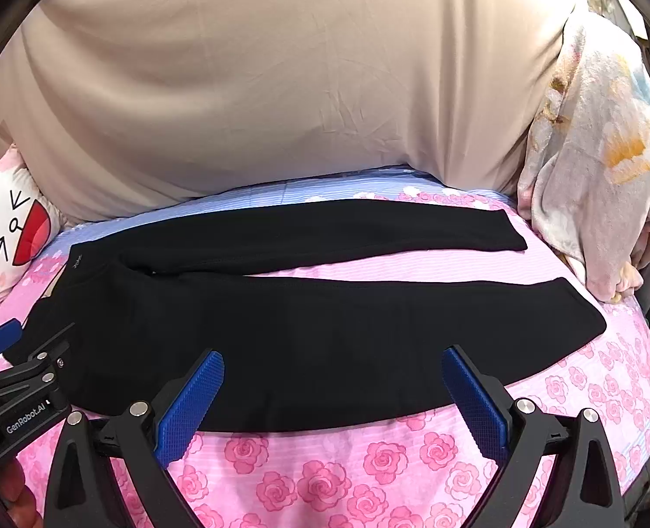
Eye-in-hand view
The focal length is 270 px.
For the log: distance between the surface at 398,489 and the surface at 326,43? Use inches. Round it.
Estimated: 21 in.
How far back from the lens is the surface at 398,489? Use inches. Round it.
About 5 in from the camera.
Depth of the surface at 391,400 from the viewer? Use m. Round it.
0.19 m from the camera.
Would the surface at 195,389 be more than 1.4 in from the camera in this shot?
Yes
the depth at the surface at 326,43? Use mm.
Roughly 311 mm.
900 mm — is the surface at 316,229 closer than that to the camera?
Yes
